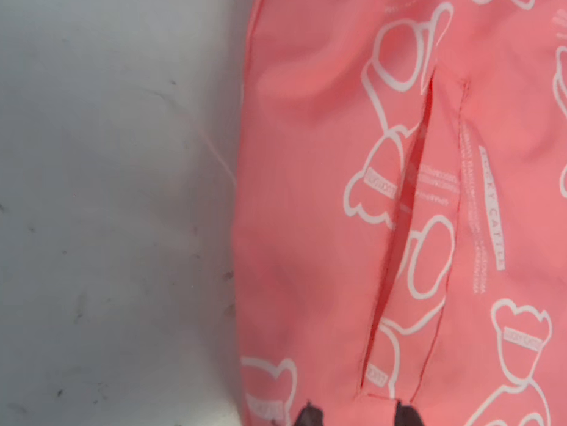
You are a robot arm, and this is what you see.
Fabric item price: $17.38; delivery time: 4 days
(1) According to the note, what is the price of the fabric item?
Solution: The fabric item costs $17.38.
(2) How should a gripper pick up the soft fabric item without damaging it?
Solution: Pinch a fold of the fabric gently and lift slowly so the stitching isn't strained.
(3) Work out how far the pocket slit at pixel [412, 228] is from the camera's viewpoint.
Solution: Roughly 12.5 cm.
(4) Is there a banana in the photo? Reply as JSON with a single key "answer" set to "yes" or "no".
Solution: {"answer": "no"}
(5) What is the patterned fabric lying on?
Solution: A grey surface
